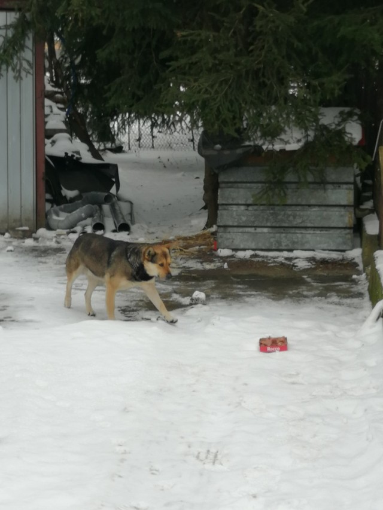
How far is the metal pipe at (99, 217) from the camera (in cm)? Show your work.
Edge pixels: (98, 205), (98, 232)
Physical span ~ 39.6 cm
Apparent span = 232 - 205 = 27 px
Focal length ~ 860 px
Distance from the camera = focal length * physical span / apparent span = 860 * 39.6 / 27 = 1261.3 cm
